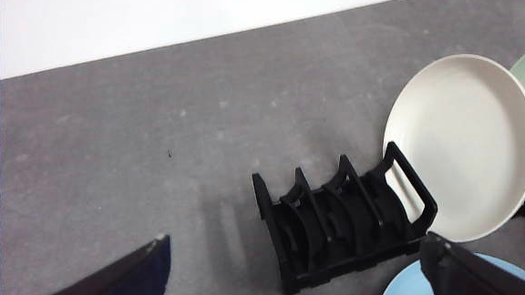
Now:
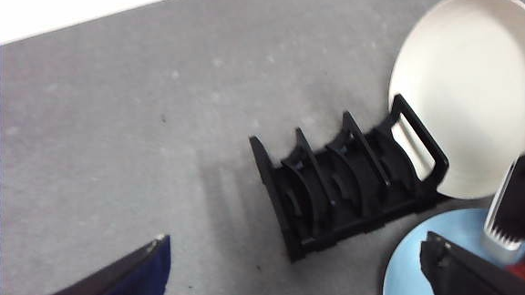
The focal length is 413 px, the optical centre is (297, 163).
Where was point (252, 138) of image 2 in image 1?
[254, 175]
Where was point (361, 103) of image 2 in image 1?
[357, 148]
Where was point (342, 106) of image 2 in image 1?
[339, 150]
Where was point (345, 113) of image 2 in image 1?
[343, 156]
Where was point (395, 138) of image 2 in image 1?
[388, 183]
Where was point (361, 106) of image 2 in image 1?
[357, 152]
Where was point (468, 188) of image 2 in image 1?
[455, 232]
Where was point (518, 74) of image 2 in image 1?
[500, 129]
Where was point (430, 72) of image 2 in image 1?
[421, 124]
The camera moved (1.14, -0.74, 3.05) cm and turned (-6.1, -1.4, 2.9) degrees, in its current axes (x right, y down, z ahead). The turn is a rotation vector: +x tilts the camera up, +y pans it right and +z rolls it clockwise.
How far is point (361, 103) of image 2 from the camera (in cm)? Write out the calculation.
Same point in image 1: (357, 148)
Lens distortion: small
Without the rotation = (357, 148) rotated by (6.1, 1.4, -2.9) degrees = (366, 100)
Disparity in x = 366 − 361 = 5 px, too small to triangulate
Depth by eye ≈ 55.9 cm
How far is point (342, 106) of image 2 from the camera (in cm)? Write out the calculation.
Same point in image 1: (339, 150)
Lens distortion: small
Without the rotation = (339, 150) rotated by (6.1, 1.4, -2.9) degrees = (348, 103)
Disparity in x = 348 − 342 = 6 px, too small to triangulate
Depth by eye ≈ 56.0 cm
